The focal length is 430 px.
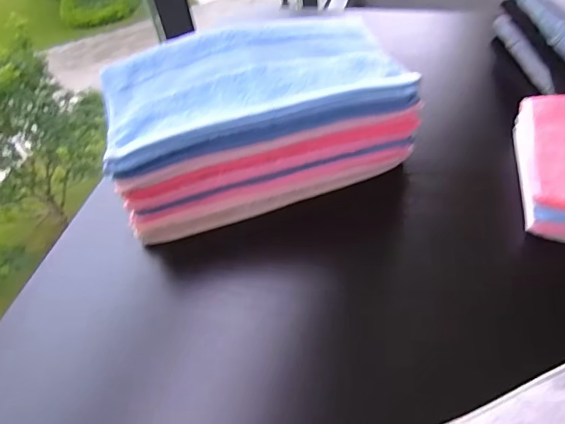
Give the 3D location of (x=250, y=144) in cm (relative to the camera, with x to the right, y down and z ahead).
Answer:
(-3.5, -7.2, 46.6)

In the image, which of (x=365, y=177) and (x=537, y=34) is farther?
(x=537, y=34)

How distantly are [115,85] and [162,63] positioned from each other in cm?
5.9

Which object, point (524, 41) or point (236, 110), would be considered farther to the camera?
point (524, 41)

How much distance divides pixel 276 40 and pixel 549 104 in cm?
34.1

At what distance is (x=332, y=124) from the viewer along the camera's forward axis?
0.466 m

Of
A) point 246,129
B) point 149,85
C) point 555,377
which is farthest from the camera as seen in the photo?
point 149,85

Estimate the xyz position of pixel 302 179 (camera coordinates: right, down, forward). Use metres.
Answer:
(0.024, -0.039, 0.518)

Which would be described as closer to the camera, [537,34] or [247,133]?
[247,133]

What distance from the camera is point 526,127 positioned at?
52.9 cm

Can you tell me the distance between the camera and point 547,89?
2.016ft

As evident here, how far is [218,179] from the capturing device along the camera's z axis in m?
0.487

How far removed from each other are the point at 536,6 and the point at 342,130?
39.1 centimetres

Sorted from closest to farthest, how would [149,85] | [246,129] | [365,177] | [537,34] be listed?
[246,129] < [149,85] < [365,177] < [537,34]

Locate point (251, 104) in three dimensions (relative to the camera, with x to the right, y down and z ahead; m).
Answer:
(-0.032, -0.112, 0.449)

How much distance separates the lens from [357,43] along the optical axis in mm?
518

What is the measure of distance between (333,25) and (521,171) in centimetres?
29.7

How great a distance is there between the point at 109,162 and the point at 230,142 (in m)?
0.119

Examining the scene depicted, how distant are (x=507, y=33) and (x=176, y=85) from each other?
0.563 meters

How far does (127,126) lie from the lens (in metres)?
0.454

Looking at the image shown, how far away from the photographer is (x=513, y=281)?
29.05 inches

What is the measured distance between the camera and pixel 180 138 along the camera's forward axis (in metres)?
0.423

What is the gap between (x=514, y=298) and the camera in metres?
0.746
